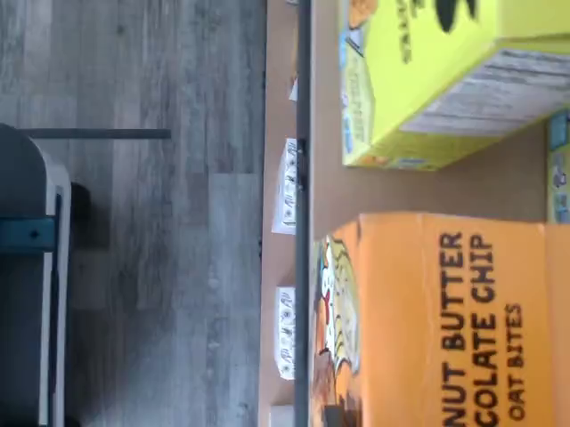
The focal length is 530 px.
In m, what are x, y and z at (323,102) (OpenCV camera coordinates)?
(0.016, -0.062, 0.278)

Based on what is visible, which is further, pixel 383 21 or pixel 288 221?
pixel 288 221

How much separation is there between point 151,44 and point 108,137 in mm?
194

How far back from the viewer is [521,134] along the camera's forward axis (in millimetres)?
287

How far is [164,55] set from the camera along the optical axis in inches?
39.84

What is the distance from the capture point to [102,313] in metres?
0.950

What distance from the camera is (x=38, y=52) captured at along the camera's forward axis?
39.36 inches

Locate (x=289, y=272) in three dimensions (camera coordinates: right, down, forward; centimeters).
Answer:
(-0.6, 8.4, 91.3)

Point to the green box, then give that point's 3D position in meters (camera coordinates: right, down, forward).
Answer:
[427, 81], at (0.042, -0.044, 0.169)

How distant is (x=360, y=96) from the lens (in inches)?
9.36

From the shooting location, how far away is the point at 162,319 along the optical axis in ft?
3.133

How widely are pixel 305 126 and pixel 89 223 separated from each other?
0.767m

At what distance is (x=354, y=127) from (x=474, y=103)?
0.271 feet

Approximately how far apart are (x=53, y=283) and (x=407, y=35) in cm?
61.3

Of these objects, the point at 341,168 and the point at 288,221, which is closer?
the point at 341,168

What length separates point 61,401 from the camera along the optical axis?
0.698m

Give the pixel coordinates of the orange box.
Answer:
(446,319)

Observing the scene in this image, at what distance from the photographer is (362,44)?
0.231 metres

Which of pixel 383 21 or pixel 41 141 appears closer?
pixel 383 21
